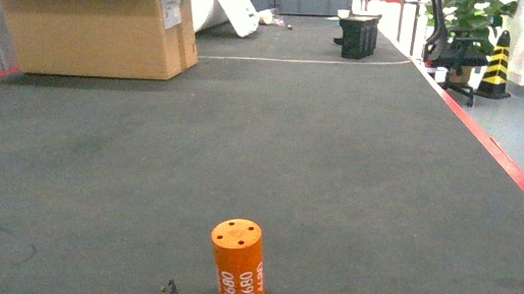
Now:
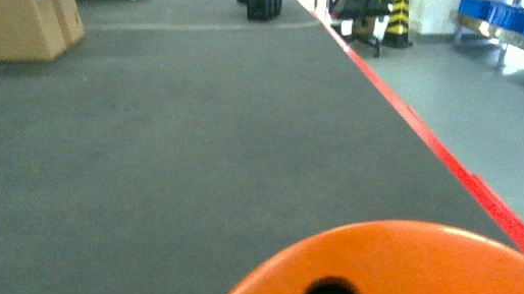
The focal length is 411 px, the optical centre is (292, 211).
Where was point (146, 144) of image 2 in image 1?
[236, 148]
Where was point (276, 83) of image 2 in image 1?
[361, 109]
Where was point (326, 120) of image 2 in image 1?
[405, 142]
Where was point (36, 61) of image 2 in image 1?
[155, 80]
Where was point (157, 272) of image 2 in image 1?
hidden
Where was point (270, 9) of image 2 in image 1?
[364, 48]
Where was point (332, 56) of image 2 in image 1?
[419, 90]
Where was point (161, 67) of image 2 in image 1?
[258, 90]
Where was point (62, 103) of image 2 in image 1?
[171, 111]
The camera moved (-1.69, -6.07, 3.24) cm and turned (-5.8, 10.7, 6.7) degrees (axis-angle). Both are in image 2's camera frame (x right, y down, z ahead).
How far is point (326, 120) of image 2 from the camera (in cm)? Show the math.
Match in image 1: (405, 142)
Lens distortion: small
Corrected for the turn = (405, 142) rotated by (5.8, -10.7, -6.7) degrees = (316, 93)
Shift in y = 93 - 120 = -27 px
Pixels from centre = 93 - 211 = -118 px
Depth = (focal length × move down - pixels from centre × move ahead) / shift = (411 × (-6.07) - (-118) × 3.24) / (-27) = (-2494.77 - (-382.32)) / (-27) = -2112.45 / (-27) = 78.2 cm
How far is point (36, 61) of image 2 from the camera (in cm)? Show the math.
Match in image 1: (155, 80)
Lens distortion: small
Corrected for the turn = (155, 80) rotated by (5.8, -10.7, -6.7) degrees = (36, 42)
Shift in y = 42 - 61 = -19 px
Pixels from centre = 42 - 211 = -169 px
Depth = (focal length × move down - pixels from centre × move ahead) / shift = (411 × (-6.07) - (-169) × 3.24) / (-19) = (-2494.77 - (-547.56)) / (-19) = -1947.21 / (-19) = 102.5 cm
